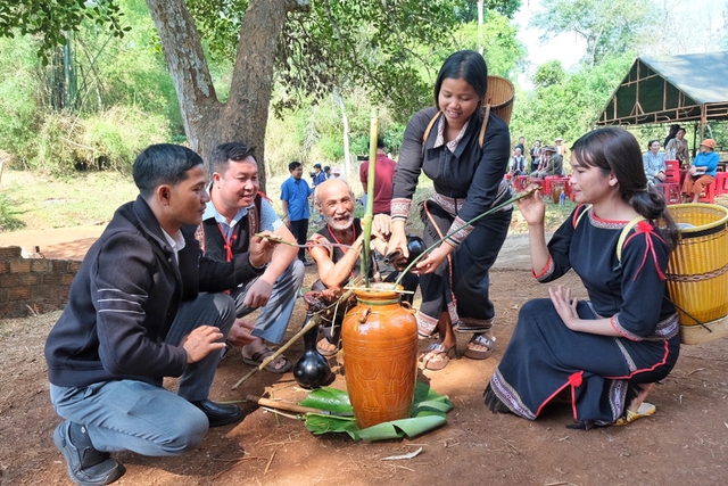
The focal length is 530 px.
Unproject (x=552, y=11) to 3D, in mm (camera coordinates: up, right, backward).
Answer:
(15903, 12965, -36594)

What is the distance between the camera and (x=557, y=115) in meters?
23.4

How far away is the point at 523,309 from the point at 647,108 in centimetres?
1574

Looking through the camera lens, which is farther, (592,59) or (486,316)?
(592,59)

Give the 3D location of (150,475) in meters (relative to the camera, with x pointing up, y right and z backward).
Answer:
(-0.93, -0.86, -2.13)

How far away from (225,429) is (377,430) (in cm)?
78

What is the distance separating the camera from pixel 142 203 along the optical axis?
2064mm

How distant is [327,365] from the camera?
9.27 ft

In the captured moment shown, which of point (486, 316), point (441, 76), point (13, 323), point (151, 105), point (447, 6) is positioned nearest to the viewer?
point (441, 76)

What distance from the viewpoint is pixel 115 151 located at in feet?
66.0

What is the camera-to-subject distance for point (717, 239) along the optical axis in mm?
2217

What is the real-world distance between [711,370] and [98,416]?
3.04 meters

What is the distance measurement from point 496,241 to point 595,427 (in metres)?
1.10

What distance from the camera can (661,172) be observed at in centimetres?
1088

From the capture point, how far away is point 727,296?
7.56ft

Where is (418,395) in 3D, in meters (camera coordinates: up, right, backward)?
(-0.77, 0.27, -2.67)

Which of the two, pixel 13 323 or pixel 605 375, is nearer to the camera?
pixel 605 375

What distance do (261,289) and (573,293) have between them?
3.17 meters

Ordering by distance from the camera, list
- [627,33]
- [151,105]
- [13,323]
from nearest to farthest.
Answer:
[13,323] < [151,105] < [627,33]

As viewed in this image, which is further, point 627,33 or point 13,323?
point 627,33

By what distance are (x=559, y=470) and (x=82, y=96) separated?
23510 millimetres

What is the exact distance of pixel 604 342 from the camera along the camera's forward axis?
7.48ft

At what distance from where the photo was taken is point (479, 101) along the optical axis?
8.96 ft
